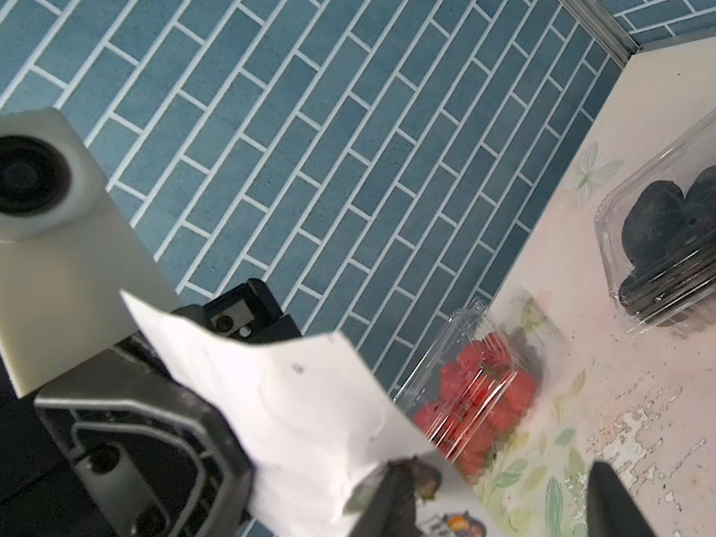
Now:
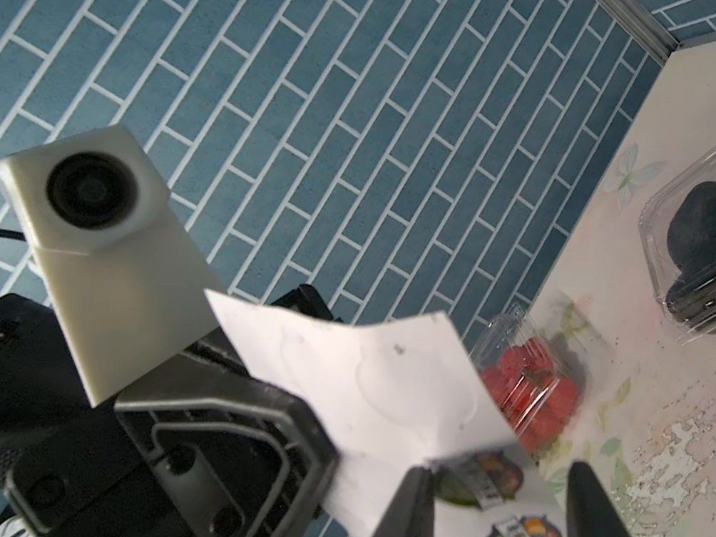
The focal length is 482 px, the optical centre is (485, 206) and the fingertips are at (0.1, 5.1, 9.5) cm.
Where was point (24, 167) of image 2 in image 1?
out of view
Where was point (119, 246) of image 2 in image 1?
[48, 235]
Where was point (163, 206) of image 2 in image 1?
[100, 195]
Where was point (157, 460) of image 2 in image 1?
[78, 459]
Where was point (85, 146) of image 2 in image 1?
[14, 129]
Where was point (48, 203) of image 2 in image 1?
out of view
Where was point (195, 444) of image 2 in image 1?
[119, 443]
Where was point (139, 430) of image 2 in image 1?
[60, 427]
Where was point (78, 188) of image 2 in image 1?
[4, 173]
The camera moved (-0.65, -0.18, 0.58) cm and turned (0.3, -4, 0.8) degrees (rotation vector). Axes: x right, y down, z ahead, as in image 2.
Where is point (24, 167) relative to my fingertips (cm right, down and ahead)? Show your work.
Same point in image 1: out of view, so can't triangulate
Depth by eye: about 14.7 cm
Right of the camera = (x - centre x) * depth / focal length = (24 - 485) * 14.7 / 482 = -14.1 cm
Down from the camera = (y - centre y) * depth / focal length = (167 - 206) * 14.7 / 482 = -1.2 cm
From the fingertips = (right, down, depth) - fingertips = (-14.1, -1.2, 14.7) - (0.1, 5.1, 9.5) = (-14.2, -6.3, 5.2) cm
Would the fingertips close on that exact spot? no
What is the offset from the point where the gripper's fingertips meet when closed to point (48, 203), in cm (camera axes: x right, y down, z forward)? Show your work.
Same point in image 1: out of view, so can't triangulate
Depth by eye: about 14.9 cm
Right of the camera = (x - centre x) * depth / focal length = (48 - 485) * 14.9 / 482 = -13.5 cm
Down from the camera = (y - centre y) * depth / focal length = (203 - 206) * 14.9 / 482 = -0.1 cm
From the fingertips = (right, down, depth) - fingertips = (-13.5, -0.1, 14.9) - (0.1, 5.1, 9.5) = (-13.6, -5.2, 5.4) cm
Would the fingertips close on that exact spot? no
